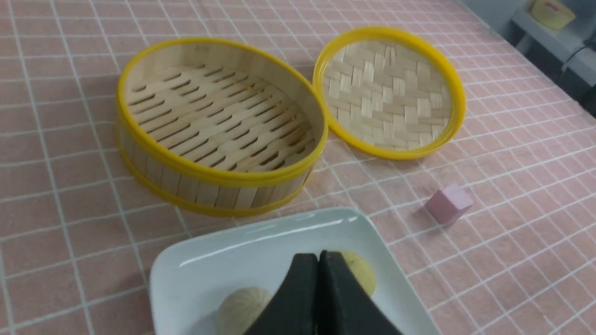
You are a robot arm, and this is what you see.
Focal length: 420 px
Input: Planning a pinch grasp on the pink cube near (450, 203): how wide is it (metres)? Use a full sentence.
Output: The true width of the pink cube near (450, 203) is 0.049 metres.
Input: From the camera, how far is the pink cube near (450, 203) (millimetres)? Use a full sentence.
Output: The pink cube near (450, 203) lies at roughly 504 millimetres from the camera.
